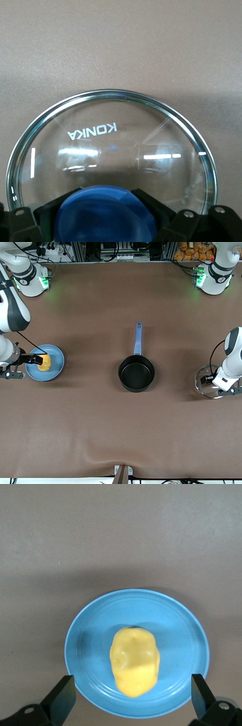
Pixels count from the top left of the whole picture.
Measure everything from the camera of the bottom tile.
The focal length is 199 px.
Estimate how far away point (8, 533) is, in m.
0.255
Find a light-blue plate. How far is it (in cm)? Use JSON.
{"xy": [183, 632], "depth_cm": 26.8}
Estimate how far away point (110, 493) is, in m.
0.238
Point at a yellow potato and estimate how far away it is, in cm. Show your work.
Position in the image: (135, 660)
Endpoints: (134, 628), (134, 697)
Span in the image = 697 - 628 = 69 px
Real span ~ 8.9 cm
Depth = focal length * real span / span in the image = 199 * 8.9 / 69 = 25.7 cm
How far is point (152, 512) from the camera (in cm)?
24.1
